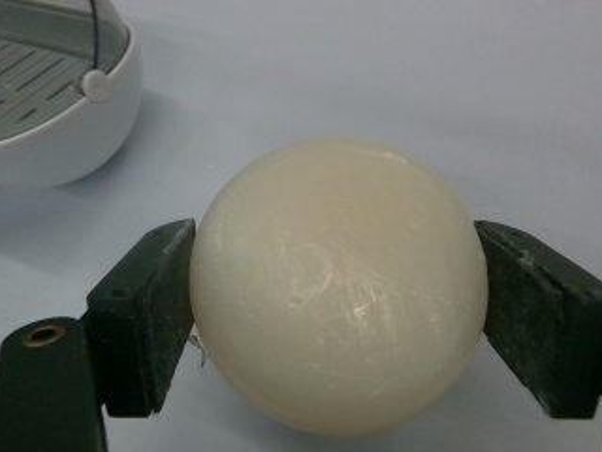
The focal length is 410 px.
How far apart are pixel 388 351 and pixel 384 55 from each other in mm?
152

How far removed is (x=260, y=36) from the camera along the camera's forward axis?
0.203 meters

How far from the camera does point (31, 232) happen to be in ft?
0.556

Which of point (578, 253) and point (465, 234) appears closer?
point (465, 234)

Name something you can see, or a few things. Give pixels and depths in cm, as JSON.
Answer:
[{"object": "cream-white round soap bar", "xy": [335, 283], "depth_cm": 7.6}, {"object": "dish", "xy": [4, 104], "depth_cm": 15.2}]

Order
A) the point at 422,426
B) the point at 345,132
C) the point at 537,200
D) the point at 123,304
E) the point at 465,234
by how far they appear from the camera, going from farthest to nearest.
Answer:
the point at 345,132, the point at 537,200, the point at 422,426, the point at 465,234, the point at 123,304

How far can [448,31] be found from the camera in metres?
0.186

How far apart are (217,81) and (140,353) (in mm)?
156

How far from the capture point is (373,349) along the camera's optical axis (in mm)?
73

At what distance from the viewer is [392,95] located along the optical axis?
17.4cm

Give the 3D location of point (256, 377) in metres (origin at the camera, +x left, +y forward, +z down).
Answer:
(0.008, 0.076, 0.028)

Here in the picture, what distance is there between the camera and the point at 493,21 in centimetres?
18.5

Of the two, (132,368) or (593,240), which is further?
(593,240)

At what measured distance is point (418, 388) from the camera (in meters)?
0.073

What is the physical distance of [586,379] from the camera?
6.9 centimetres

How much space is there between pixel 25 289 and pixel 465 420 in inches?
6.42

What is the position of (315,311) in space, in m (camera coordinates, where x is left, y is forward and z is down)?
(-0.003, 0.075, 0.016)

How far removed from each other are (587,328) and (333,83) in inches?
5.68
